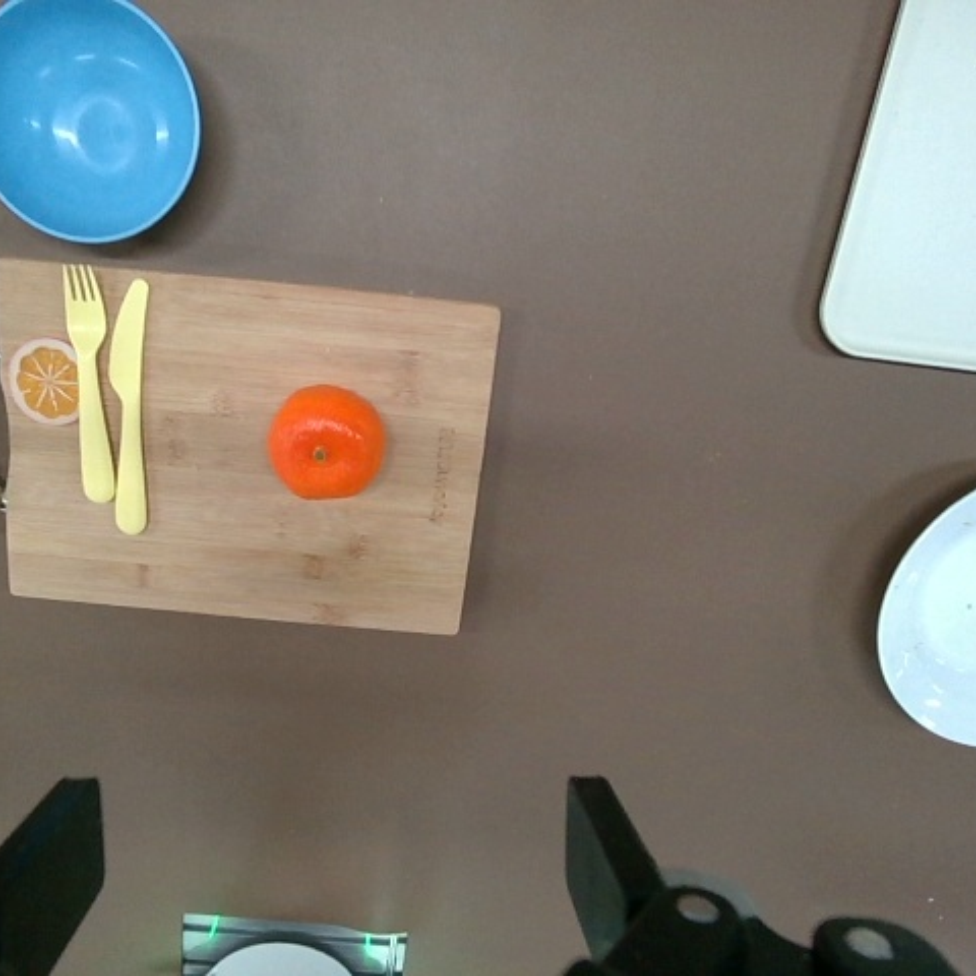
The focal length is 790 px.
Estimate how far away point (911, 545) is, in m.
0.555
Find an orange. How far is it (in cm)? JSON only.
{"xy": [328, 436], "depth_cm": 48.4}
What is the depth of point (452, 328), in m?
0.523
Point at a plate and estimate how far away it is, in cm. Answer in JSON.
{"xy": [956, 604], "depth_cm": 58.6}
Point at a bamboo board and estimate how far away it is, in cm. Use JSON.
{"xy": [232, 547], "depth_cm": 56.7}
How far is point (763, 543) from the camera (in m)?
0.577
